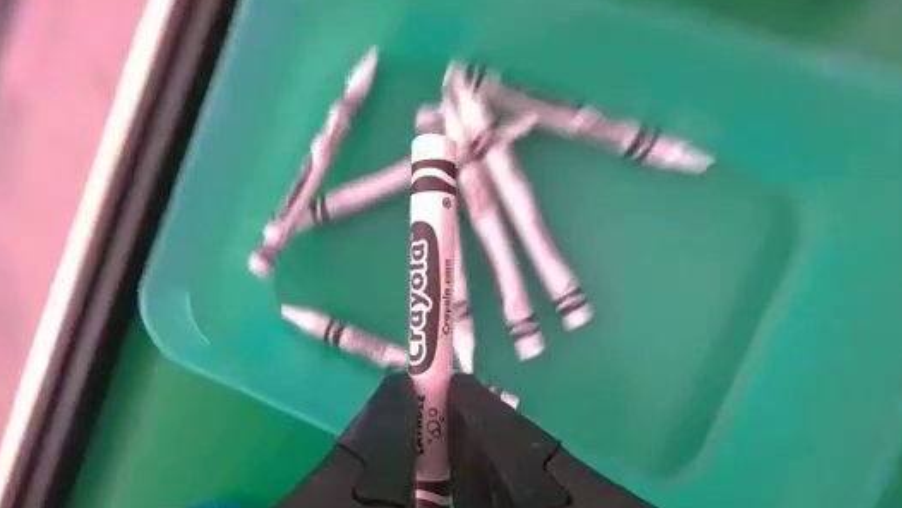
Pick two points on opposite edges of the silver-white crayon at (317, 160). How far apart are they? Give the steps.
Physical span: about 9.1 cm
Edge pixels: (255, 274), (376, 54)
Span in the image = sqrt((376 - 255)^2 + (274 - 54)^2) = 251 px
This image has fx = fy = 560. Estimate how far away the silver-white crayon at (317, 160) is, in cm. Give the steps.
Depth = focal length * physical span / span in the image = 560 * 9.1 / 251 = 20.3 cm
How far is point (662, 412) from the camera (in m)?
0.190
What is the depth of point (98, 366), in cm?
22.8
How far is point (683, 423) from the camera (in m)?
0.189
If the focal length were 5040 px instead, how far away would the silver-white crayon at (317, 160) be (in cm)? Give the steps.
Depth = focal length * physical span / span in the image = 5040 * 9.1 / 251 = 182.7 cm
